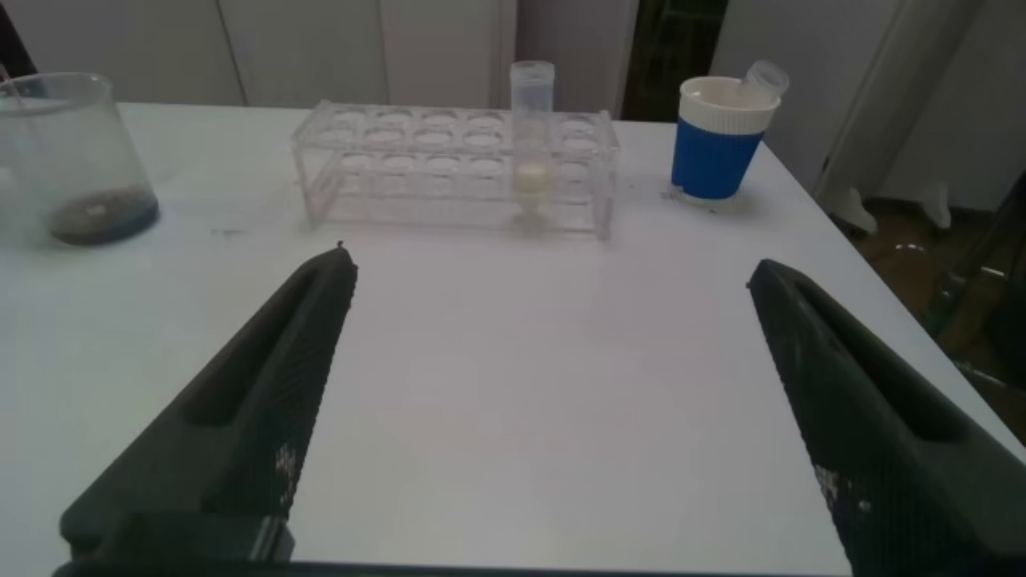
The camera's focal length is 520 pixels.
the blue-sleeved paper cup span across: 6.4 cm
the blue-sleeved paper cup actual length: 10.3 cm
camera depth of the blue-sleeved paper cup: 40.4 cm
